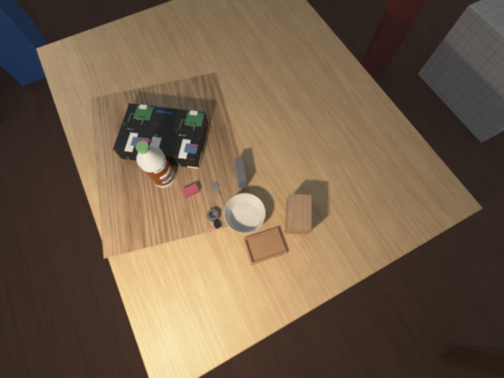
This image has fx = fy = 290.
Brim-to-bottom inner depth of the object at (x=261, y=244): 0.8 cm
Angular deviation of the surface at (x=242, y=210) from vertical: 90°
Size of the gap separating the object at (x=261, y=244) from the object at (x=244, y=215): 1.4 cm
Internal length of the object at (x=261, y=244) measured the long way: 9.1 cm
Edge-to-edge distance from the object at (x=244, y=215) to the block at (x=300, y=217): 5.9 cm
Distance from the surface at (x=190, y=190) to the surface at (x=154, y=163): 14.3 cm
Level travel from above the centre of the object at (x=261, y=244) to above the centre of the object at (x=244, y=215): 10.1 cm
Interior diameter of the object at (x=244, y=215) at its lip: 11.2 cm
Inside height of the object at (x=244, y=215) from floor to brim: 3.7 cm
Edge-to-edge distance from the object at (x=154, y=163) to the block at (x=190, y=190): 4.2 cm
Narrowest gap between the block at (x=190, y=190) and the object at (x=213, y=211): 7.1 cm
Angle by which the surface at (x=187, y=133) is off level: 0°
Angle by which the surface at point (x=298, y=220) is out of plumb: 90°
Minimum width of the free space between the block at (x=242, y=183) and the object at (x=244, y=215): 3.2 cm
